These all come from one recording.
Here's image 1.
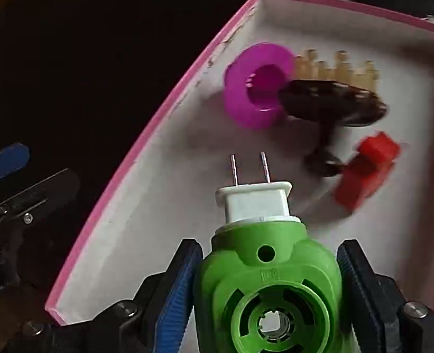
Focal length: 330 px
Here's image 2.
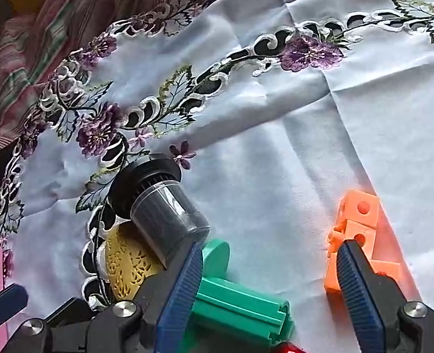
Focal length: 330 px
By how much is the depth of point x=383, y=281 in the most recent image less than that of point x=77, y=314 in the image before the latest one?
104 mm
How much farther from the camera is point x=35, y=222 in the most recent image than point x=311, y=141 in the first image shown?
105 mm
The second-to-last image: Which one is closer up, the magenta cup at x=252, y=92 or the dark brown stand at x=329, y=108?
the dark brown stand
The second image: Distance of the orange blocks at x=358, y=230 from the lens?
about 165 mm
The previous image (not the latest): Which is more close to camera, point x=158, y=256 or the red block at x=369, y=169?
the red block at x=369, y=169
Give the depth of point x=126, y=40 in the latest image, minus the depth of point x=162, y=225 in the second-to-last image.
204 mm
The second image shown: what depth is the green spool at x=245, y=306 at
about 157 mm
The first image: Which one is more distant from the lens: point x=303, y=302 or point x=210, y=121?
point x=210, y=121
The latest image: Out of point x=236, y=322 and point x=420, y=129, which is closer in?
point x=236, y=322
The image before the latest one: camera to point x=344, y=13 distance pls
about 223 mm
